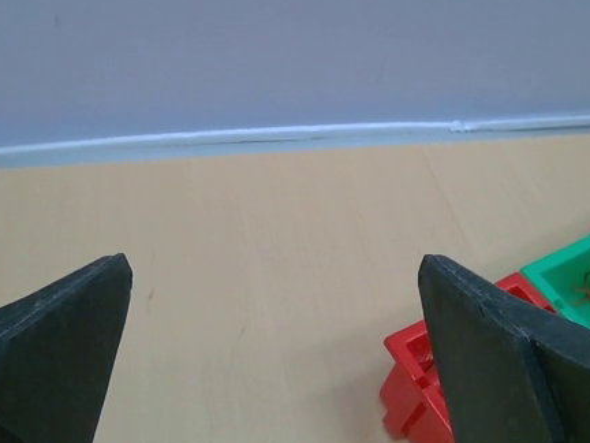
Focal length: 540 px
further back: point (x=200, y=156) or point (x=282, y=321): Point (x=200, y=156)
depth of point (x=459, y=177): 54.7cm
depth of point (x=52, y=341): 10.4cm
point (x=124, y=159) camera distance: 52.5cm
lens-to-point (x=339, y=260) distance: 46.4cm
sensor-to-point (x=399, y=71) distance: 54.6cm
est. distance point (x=200, y=156) to point (x=282, y=321): 19.9cm
